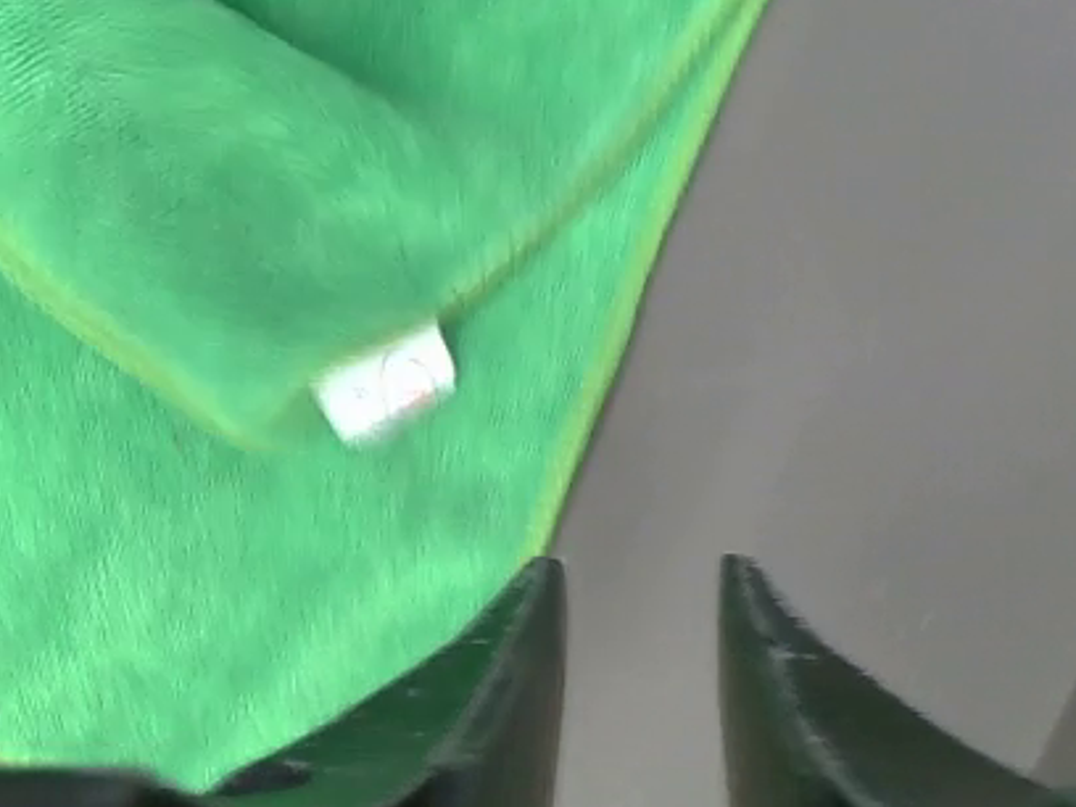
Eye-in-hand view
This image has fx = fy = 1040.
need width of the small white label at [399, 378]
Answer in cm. Approximately 1.5 cm.
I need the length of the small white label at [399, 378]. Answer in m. Best guess, 0.028 m.
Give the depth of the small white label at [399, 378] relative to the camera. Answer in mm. The small white label at [399, 378] sits about 207 mm away.
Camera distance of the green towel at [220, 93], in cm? 20.1 cm.
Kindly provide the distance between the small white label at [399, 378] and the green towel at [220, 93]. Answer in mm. Somewhere around 65 mm.
